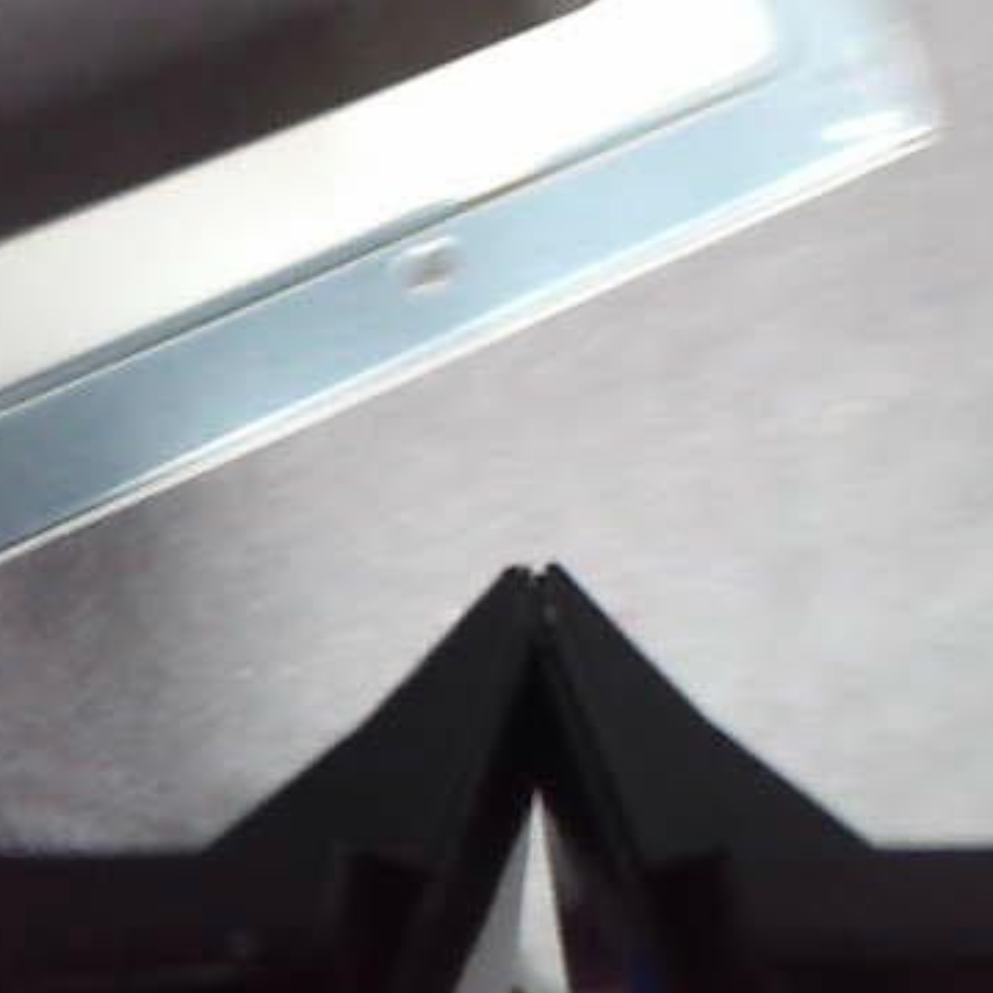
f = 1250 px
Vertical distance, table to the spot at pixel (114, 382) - 1.7 inches.
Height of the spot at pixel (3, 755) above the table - 0.0 inches.
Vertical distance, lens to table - 9.4 inches.
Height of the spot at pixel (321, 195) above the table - 1.7 inches.
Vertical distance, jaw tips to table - 4.9 inches.
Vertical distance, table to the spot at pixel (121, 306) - 1.6 inches.
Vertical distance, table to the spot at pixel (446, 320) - 1.8 inches.
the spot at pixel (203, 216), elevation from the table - 1.6 inches.
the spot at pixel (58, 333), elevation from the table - 1.6 inches.
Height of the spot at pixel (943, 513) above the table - 0.0 inches.
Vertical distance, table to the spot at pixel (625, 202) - 1.8 inches.
